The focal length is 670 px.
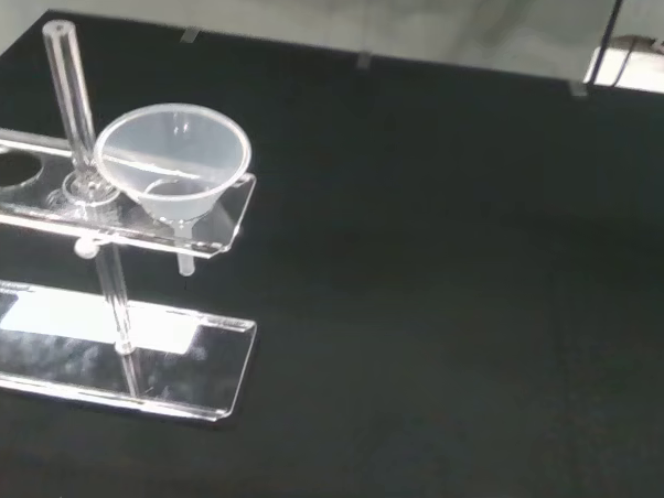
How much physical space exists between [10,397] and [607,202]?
0.630 metres

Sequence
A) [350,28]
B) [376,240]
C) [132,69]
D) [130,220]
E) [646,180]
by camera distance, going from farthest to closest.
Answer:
[350,28], [132,69], [646,180], [376,240], [130,220]

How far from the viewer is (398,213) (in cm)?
72.1

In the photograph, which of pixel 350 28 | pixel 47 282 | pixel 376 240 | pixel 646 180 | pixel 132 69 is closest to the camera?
pixel 47 282

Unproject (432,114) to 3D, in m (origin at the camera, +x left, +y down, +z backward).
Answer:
(-0.130, -0.174, -0.869)

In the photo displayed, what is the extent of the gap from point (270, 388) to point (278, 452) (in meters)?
0.057

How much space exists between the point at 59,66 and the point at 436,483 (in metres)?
0.379

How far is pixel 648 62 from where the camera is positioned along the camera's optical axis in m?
2.387

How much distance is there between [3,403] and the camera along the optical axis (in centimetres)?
52.1

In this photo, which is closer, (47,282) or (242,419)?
(242,419)

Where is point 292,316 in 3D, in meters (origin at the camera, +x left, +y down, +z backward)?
(0.035, 0.061, -0.605)

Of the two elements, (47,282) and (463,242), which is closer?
(47,282)

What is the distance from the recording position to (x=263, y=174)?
0.750m

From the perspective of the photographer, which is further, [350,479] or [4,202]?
[350,479]

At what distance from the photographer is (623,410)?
0.564 metres

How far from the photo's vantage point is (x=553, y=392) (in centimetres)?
57.0

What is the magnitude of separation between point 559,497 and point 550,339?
0.500 feet

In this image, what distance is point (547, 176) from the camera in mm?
792

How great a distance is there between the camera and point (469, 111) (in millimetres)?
879

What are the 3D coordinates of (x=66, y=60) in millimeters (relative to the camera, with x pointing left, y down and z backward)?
(146, -105, -377)

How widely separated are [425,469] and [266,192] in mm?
347

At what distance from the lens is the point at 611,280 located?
674 millimetres

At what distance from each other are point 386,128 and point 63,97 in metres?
0.501
